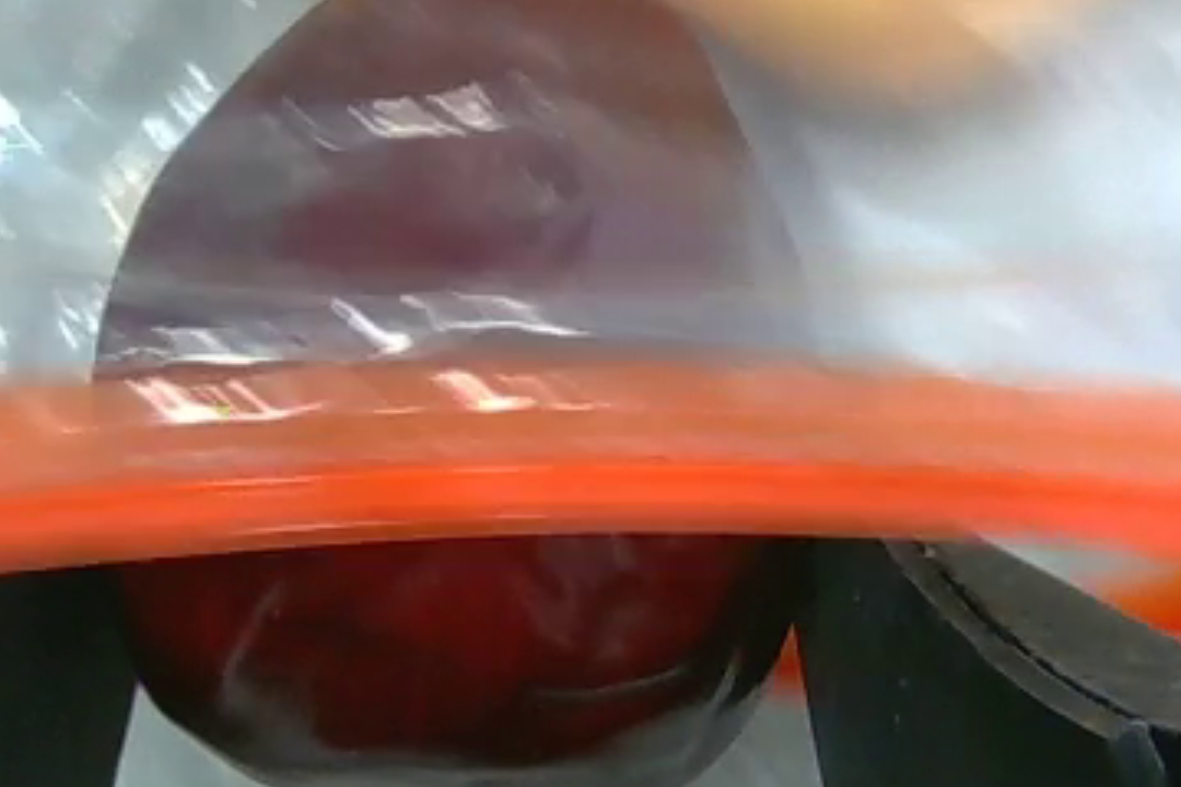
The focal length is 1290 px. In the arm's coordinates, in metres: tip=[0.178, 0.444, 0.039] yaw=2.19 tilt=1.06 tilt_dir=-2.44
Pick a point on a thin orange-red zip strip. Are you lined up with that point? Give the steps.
Thin orange-red zip strip: pixel (428, 457)
Going straight down, the gripper lands at: (471, 461)
Gap right in the image ≈ 0.005 m (as if seen from straight overhead; perspective puts the point's pixel left of the landing spot)
Gap up in the image ≈ -0.002 m
Image right, in the arm's axes = (cos(yaw), sin(yaw)) = (cos(2.19), sin(2.19)) = (-0.580, 0.814)
Image up, in the arm's axes = (-sin(yaw), cos(yaw)) = (-0.814, -0.580)
Move = gap right · image right + gap up · image up = 0.005 · (-0.580, 0.814) + (-0.002) · (-0.814, -0.580) = (-0.001, 0.005) m
Goal = tip + move = (0.178, 0.444) + (-0.001, 0.005) = (0.177, 0.449) m
Length of the move = √((-0.001)² + 0.005²) = 0.005 m
Lined up (within 0.02 m)? 0.005 < 0.02, so yes
